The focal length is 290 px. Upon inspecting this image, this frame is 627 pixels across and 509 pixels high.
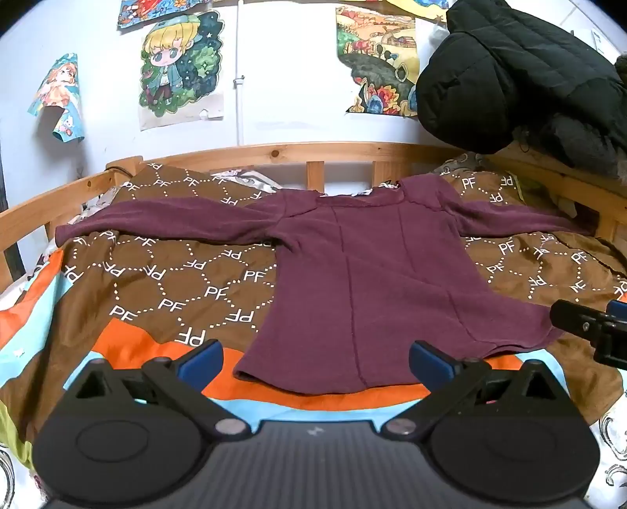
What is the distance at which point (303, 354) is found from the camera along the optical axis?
0.991 feet

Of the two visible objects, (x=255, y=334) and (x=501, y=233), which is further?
(x=501, y=233)

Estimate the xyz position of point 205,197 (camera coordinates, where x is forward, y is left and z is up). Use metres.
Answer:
(0.577, 0.238, 0.160)

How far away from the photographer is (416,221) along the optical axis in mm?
544

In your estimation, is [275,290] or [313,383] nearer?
[313,383]

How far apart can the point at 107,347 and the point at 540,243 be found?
0.665 m

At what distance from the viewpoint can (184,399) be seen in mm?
67

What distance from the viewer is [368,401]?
0.243m

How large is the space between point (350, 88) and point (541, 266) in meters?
0.687

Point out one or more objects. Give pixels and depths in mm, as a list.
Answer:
- brown patterned bedspread (176, 281): 396 mm

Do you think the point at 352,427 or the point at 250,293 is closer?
the point at 352,427

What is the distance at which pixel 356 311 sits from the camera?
0.376 metres

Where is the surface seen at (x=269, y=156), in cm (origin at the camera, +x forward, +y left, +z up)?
(72.0, 12.4, 30.8)

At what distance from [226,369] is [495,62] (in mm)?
740

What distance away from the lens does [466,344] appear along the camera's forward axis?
0.982 feet

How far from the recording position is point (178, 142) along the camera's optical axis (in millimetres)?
708

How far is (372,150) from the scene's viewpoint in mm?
752

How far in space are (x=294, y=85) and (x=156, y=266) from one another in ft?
2.063
